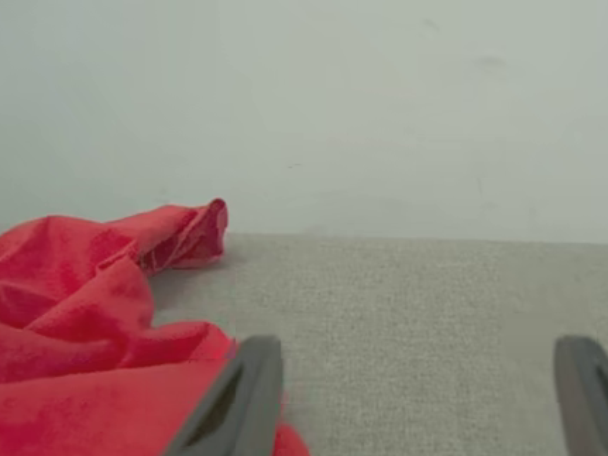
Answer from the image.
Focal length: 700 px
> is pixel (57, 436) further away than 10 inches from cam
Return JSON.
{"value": false}
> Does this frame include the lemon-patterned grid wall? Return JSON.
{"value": false}
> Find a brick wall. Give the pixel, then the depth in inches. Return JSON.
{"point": null, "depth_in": null}
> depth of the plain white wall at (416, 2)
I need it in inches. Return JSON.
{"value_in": 21.3}
